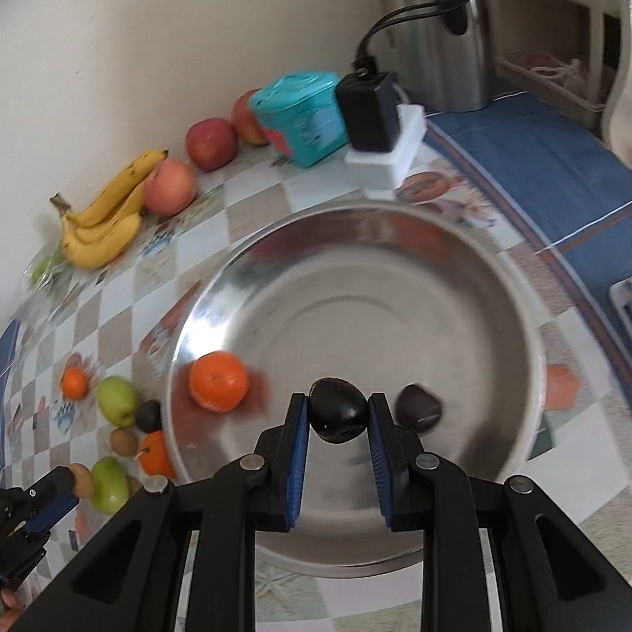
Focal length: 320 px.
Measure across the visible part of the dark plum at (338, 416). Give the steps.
Physical size ≈ 2.6 cm
Edges: (338, 378), (338, 444)
Apparent size = 444 - 378 = 66 px
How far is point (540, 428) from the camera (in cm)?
14.5
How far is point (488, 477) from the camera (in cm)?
12.4
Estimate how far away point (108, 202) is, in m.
0.342
